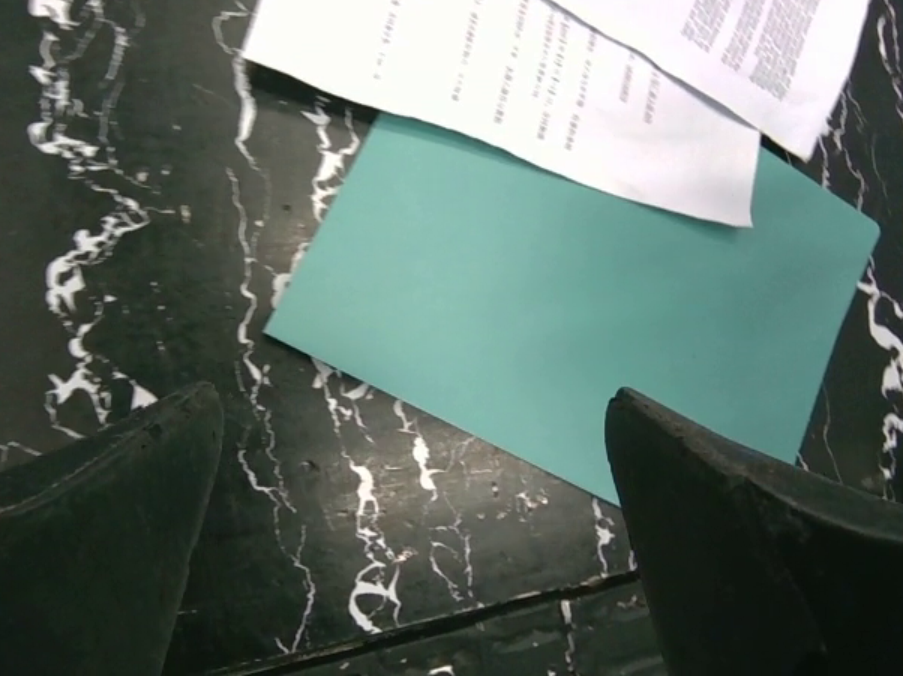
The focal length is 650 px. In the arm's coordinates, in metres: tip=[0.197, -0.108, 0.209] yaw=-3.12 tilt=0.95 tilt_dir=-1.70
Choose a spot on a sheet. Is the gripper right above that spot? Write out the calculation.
Sheet: at (413, 35)
Spot straight below the gripper: (337, 375)
Offset right in the image ≈ 0.038 m
Offset up in the image ≈ 0.184 m
Image right, in the arm's axes = (cos(yaw), sin(yaw)) = (cos(-3.12), sin(-3.12)) = (-1.000, -0.022)
Image up, in the arm's axes = (-sin(yaw), cos(yaw)) = (0.022, -1.000)
Move = offset right × image right + offset up × image up = 0.038 × (-1.000, -0.022) + 0.184 × (0.022, -1.000) = (-0.034, -0.185) m
Goal = tip + move = (0.197, -0.108) + (-0.034, -0.185) = (0.163, -0.293) m
Distance to move = √((-0.034)² + (-0.185)²) = 0.188 m
Lined up (within 0.02 m)? 0.188 ≥ 0.02, so no
